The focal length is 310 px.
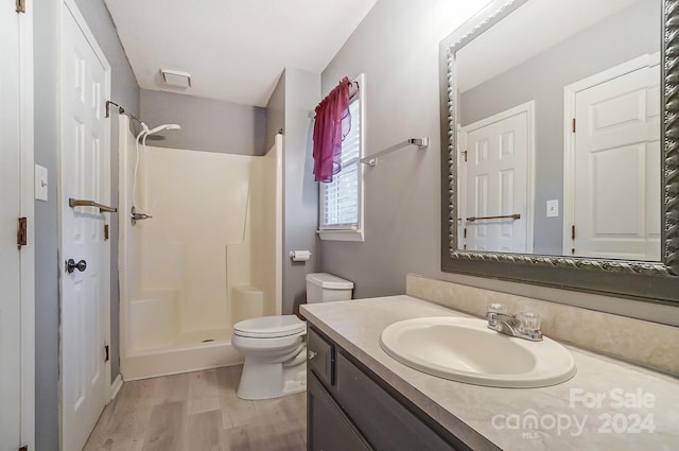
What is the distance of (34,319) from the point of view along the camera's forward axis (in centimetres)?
100

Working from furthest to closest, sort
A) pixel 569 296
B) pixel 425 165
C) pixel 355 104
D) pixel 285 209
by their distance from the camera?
pixel 285 209 > pixel 355 104 > pixel 425 165 > pixel 569 296

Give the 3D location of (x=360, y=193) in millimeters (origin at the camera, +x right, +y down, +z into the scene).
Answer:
(125, -192, 1864)

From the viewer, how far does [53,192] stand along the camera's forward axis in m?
1.18

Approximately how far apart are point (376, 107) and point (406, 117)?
0.32 metres

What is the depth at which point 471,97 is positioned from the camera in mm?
1139

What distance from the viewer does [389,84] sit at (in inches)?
63.2

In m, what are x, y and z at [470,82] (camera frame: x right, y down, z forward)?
(0.49, -0.53, 1.15)

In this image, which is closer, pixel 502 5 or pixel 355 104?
pixel 502 5

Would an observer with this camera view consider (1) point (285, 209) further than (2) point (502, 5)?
Yes

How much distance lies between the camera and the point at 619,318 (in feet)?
2.33

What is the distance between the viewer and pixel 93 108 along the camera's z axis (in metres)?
1.63

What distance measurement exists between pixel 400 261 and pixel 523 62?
93 centimetres

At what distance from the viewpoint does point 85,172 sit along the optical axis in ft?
4.93

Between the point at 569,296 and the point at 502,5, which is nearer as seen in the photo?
the point at 569,296

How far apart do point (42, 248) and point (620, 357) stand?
175 cm

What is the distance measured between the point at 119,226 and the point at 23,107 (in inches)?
52.0

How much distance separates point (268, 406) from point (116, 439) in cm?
76

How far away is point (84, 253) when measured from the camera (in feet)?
4.92

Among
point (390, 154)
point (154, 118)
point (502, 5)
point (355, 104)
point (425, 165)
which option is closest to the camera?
point (502, 5)

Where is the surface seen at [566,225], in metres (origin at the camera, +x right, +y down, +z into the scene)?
(0.60, 0.00, 0.82)

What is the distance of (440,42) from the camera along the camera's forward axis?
4.12 feet

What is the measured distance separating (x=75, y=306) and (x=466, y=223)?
1.71 meters
